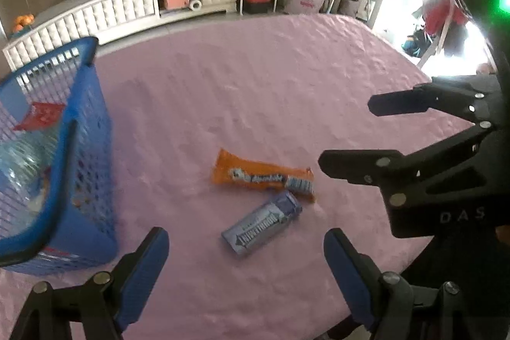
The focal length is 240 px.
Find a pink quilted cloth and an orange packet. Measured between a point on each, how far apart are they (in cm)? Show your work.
Pink quilted cloth: at (280, 90), depth ≈ 34.1 cm
Orange packet: at (231, 168), depth ≈ 24.0 cm
Offset across the image ≈ 13.4 cm
Depth offset = 34.1 - 24.0 = 10.1 cm
Distance = √(offset across the image² + depth offset²) = √(13.4² + 10.1²) = 16.8 cm
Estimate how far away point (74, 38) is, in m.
1.061
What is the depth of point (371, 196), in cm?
24.5
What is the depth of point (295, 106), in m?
0.321
